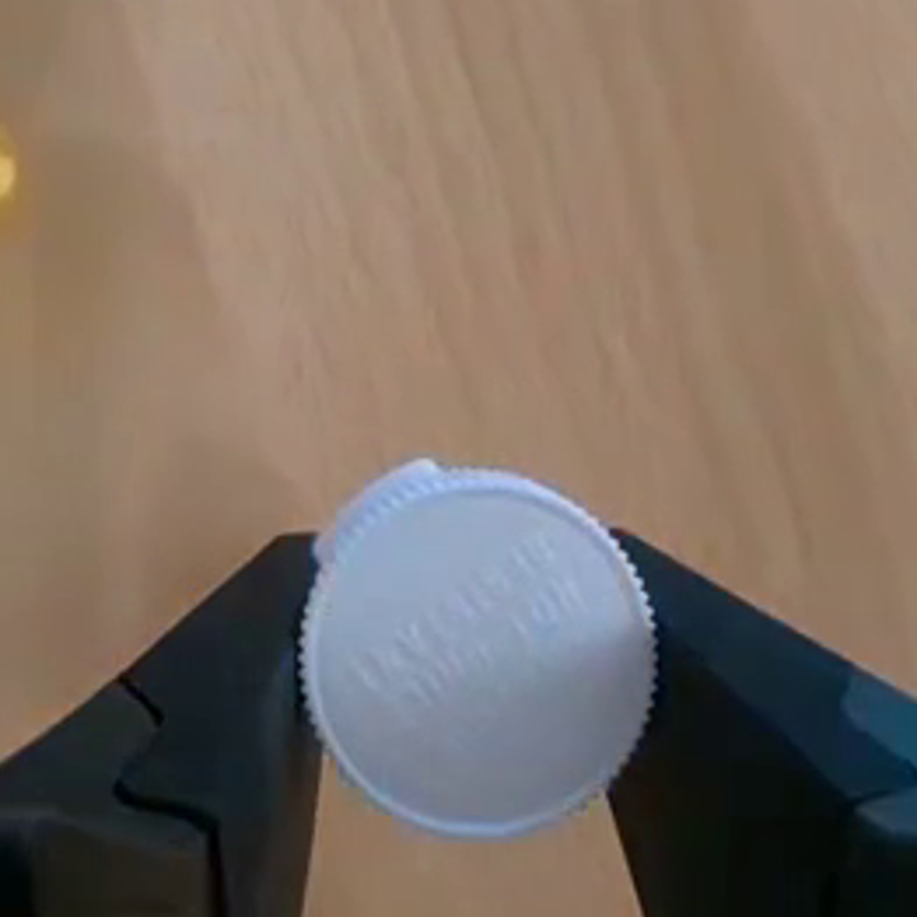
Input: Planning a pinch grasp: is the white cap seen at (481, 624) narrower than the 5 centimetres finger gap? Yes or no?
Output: Yes
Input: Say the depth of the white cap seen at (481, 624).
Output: 8.3 centimetres
